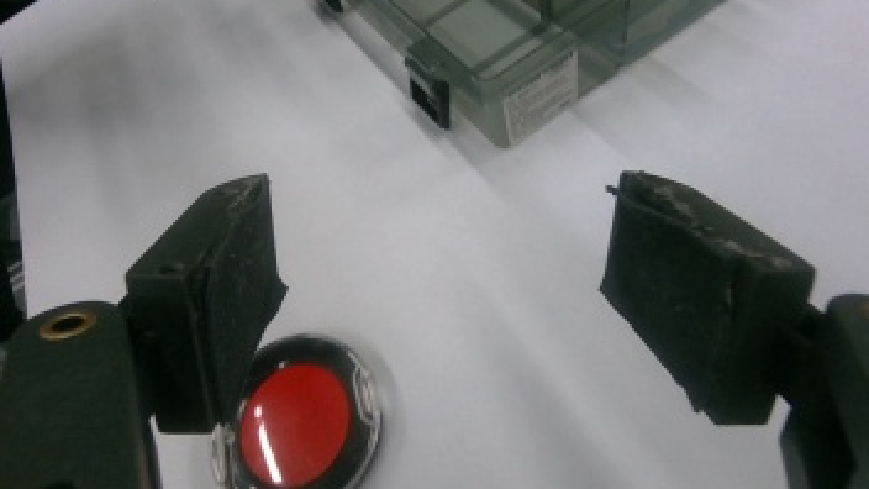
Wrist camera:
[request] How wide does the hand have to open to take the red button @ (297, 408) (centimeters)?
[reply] 4
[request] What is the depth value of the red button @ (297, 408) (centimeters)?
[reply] 18
